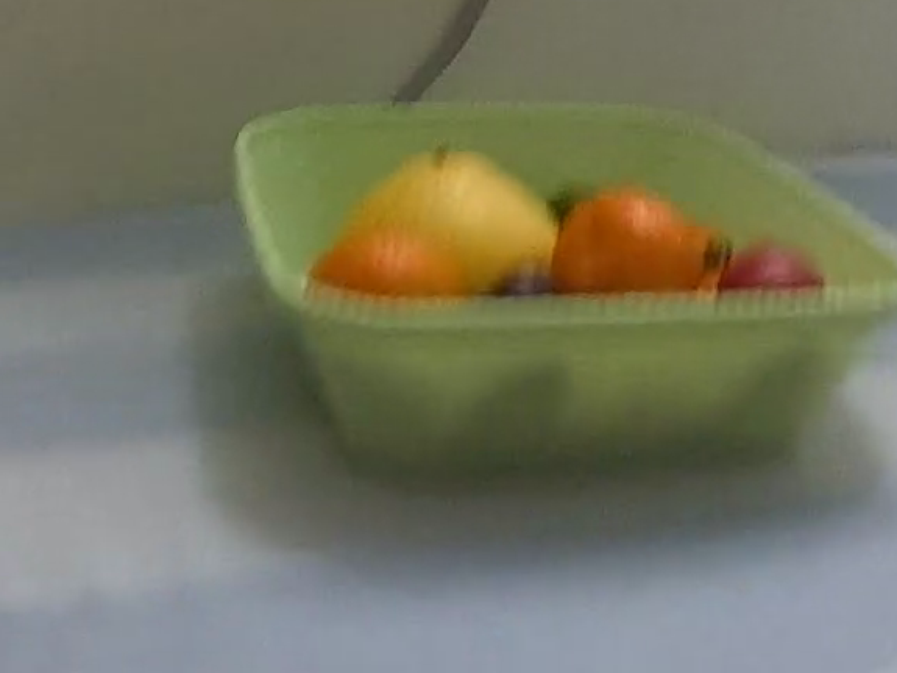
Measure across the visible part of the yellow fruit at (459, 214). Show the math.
Actual size ≈ 4.8 cm
Endpoints: (383, 181), (552, 256)
Apparent size = √((552 − 383)² + (256 − 181)²) = 185 px
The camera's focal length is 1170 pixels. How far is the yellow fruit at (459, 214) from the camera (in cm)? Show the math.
Distance = focal length × actual size / apparent size = 1170 × 4.8 / 185 = 30.4 cm
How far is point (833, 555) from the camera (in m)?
0.260
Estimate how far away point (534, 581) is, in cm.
25.4
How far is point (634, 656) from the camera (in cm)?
23.3
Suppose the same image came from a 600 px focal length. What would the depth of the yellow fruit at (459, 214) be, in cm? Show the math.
Distance = focal length × actual size / apparent size = 600 × 4.8 / 185 = 15.6 cm
